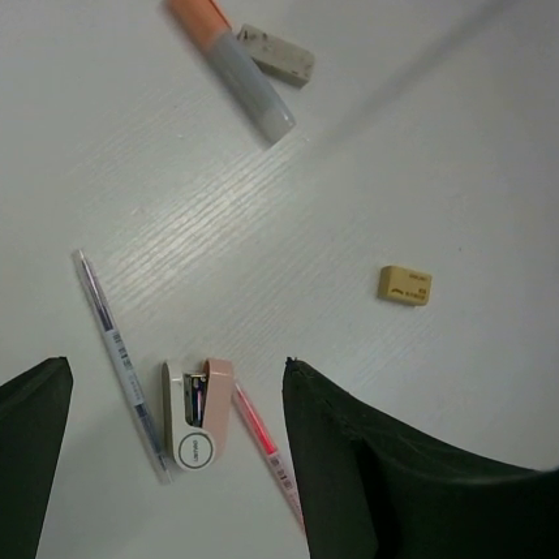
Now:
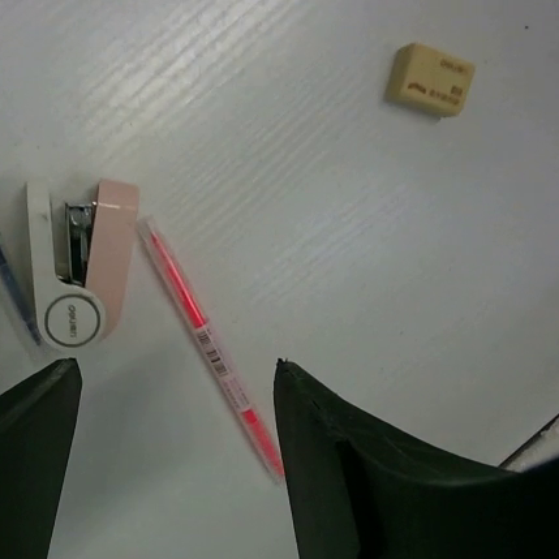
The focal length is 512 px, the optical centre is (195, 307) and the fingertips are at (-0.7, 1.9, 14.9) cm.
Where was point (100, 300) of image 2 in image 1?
[212, 436]
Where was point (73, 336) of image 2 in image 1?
[196, 461]
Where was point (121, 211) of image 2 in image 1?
[223, 377]
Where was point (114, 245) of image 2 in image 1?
[219, 399]
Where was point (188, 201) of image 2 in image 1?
[259, 368]
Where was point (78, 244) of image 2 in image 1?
[196, 400]
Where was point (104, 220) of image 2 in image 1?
[213, 383]
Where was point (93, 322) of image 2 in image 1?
[208, 451]
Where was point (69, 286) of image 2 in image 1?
[193, 427]
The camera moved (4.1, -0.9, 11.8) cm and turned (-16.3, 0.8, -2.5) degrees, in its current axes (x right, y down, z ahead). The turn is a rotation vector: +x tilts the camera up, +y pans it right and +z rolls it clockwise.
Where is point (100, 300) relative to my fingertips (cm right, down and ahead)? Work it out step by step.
Match in image 1: (212, 436)
Lens distortion: small
Corrected for the turn = (212, 436) rotated by (16.3, -0.8, 2.5) degrees = (202, 288)
Disparity in x = 202 − 100 = 102 px
Pixels from centre = 202 − 195 = 7 px
Depth = (focal length × move right − pixels from centre × move ahead) ÷ disparity = (512 × 4.1 − 7 × 11.8) ÷ 102 = (2099.2 − 82.6) ÷ 102 = 2016.6 ÷ 102 = 19.8 cm
Right of the camera = (x − centre x) × depth ÷ focal length = (100 − 195) × 19.8 ÷ 512 = -3.7 cm
Down from the camera = (y − centre y) × depth ÷ focal length = (300 − 307) × 19.8 ÷ 512 = -0.3 cm
Offset = (right, down, depth) − fingertips = (-3.7, -0.3, 19.8) − (-0.7, 1.9, 14.9) = (-3.0, -2.2, 4.9) cm
Would the fingertips close on that exact spot? no
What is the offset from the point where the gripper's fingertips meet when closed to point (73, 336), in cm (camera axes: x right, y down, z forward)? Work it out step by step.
Match in image 1: (196, 461)
Lens distortion: small
Corrected for the turn = (196, 461) rotated by (16.3, -0.8, 2.5) degrees = (186, 311)
Disparity in x = 186 − 73 = 113 px
Pixels from centre = 186 − 195 = -9 px
Depth = (focal length × move right − pixels from centre × move ahead) ÷ disparity = (512 × 4.1 − (-9) × 11.8) ÷ 113 = (2099.2 − (-106.2)) ÷ 113 = 2205.4 ÷ 113 = 19.5 cm
Right of the camera = (x − centre x) × depth ÷ focal length = (73 − 195) × 19.5 ÷ 512 = -4.6 cm
Down from the camera = (y − centre y) × depth ÷ focal length = (336 − 307) × 19.5 ÷ 512 = 1.1 cm
Offset = (right, down, depth) − fingertips = (-4.6, 1.1, 19.5) − (-0.7, 1.9, 14.9) = (-3.9, -0.8, 4.6) cm
Would the fingertips close on that exact spot? no
